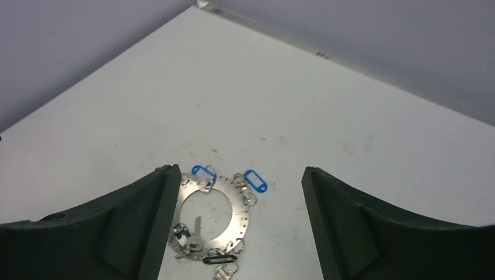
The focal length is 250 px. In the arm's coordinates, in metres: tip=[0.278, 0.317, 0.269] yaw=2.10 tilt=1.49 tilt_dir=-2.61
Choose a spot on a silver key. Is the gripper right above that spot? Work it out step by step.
Silver key: pixel (195, 239)
Where the gripper would land: (251, 258)
Gap right in the image ≈ -0.084 m
Gap up in the image ≈ 0.026 m
Image right, in the arm's axes = (cos(yaw), sin(yaw)) = (cos(2.10), sin(2.10)) = (-0.505, 0.863)
Image up, in the arm's axes = (-sin(yaw), cos(yaw)) = (-0.863, -0.505)
Move = gap right × image right + gap up × image up = -0.084 × (-0.505, 0.863) + 0.026 × (-0.863, -0.505) = (0.020, -0.086) m
Target = tip + move = (0.278, 0.317) + (0.020, -0.086) = (0.298, 0.231) m
Length of the move = √(0.020² + (-0.086)²) = 0.088 m
Lined up (within 0.02 m)? 0.088 ≥ 0.02, so no
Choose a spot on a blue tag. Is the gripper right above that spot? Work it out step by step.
Blue tag: pixel (255, 180)
Where the gripper would land: (251, 258)
Gap right in the image ≈ 0.008 m
Gap up in the image ≈ 0.125 m
Image right, in the arm's axes = (cos(yaw), sin(yaw)) = (cos(2.10), sin(2.10)) = (-0.505, 0.863)
Image up, in the arm's axes = (-sin(yaw), cos(yaw)) = (-0.863, -0.505)
Move = gap right × image right + gap up × image up = 0.008 × (-0.505, 0.863) + 0.125 × (-0.863, -0.505) = (-0.112, -0.056) m
Target = tip + move = (0.278, 0.317) + (-0.112, -0.056) = (0.166, 0.261) m
Length of the move = √((-0.112)² + (-0.056)²) = 0.125 m
Lined up (within 0.02 m)? 0.125 ≥ 0.02, so no
